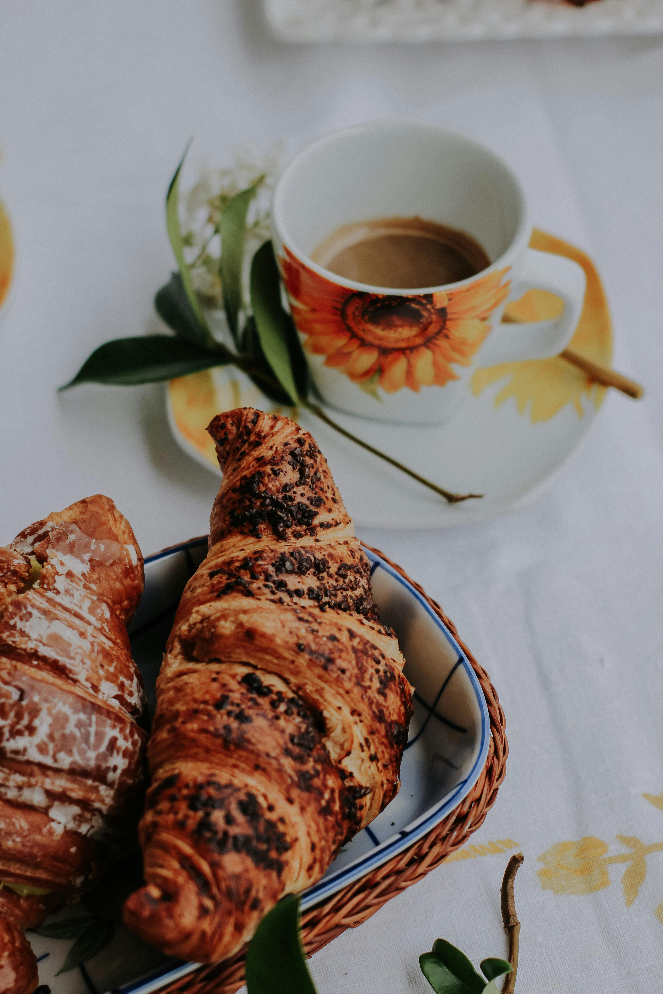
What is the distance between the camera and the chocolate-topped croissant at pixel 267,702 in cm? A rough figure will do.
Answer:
27 cm
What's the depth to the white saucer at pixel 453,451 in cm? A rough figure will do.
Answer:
39 cm
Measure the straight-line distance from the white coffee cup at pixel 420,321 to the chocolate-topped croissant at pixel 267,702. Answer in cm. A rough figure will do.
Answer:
15 cm
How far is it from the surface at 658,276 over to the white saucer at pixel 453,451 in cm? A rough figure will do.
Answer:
13 cm
